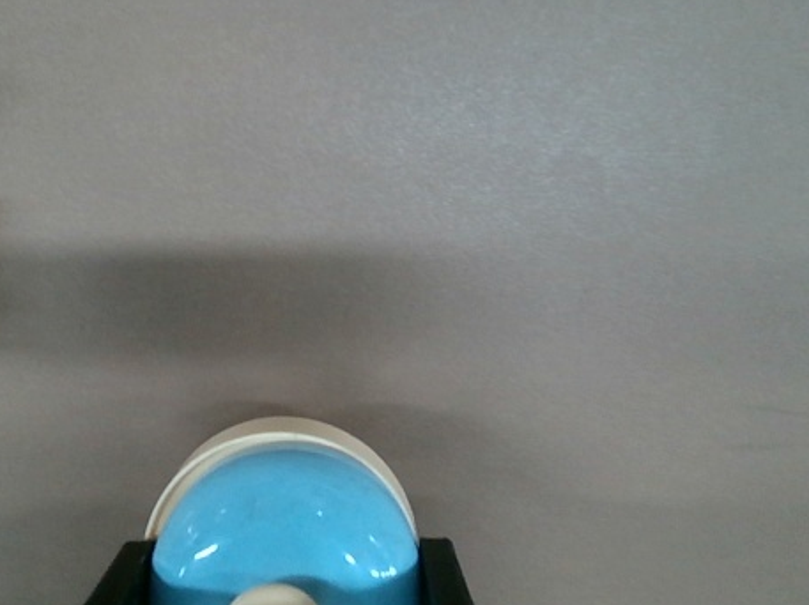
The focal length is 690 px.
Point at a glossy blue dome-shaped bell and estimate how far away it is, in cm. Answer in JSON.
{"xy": [285, 552], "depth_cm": 12.9}
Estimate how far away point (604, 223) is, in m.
0.18
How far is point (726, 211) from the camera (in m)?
0.18
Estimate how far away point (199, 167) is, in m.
0.18
